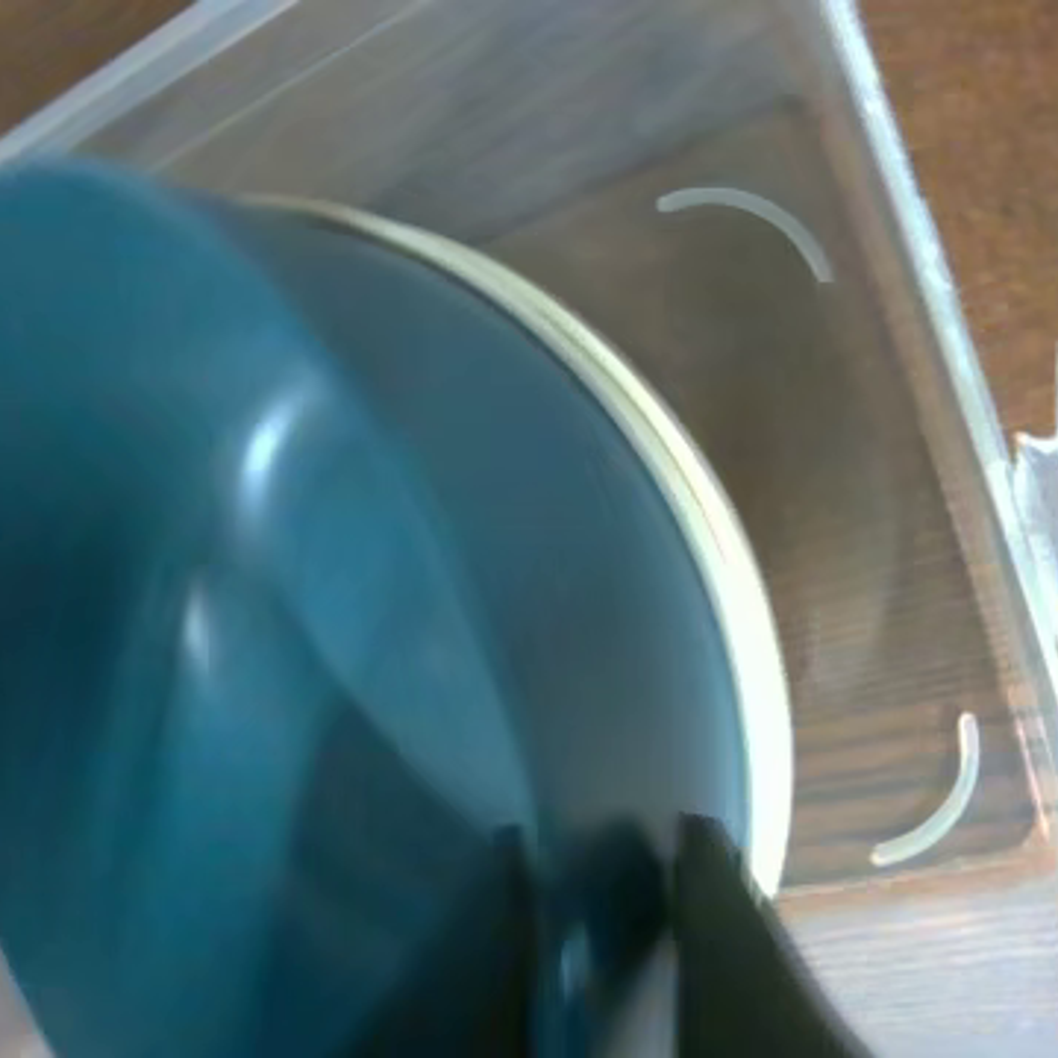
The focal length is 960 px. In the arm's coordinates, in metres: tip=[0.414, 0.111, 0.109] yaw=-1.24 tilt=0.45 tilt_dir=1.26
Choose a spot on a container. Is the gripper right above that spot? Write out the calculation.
Container: pixel (639, 142)
Spot straight below the gripper: (778, 608)
Error right in the picture ≈ -0.032 m
Error up in the picture ≈ 0.097 m
Picture right, in the arm's axes = (cos(yaw), sin(yaw)) = (cos(-1.24), sin(-1.24)) = (0.325, -0.946)
Picture up, in the arm's axes = (-sin(yaw), cos(yaw)) = (0.946, 0.325)
Move = error right * picture right + error up * picture up = -0.032 * (0.325, -0.946) + 0.097 * (0.946, 0.325) = (0.081, 0.062) m
Target = tip + move = (0.414, 0.111) + (0.081, 0.062) = (0.495, 0.173) m
Length of the move = sqrt(0.081^2 + 0.062^2) = 0.102 m
Lined up (within 0.02 m)? 0.102 >= 0.02, so no
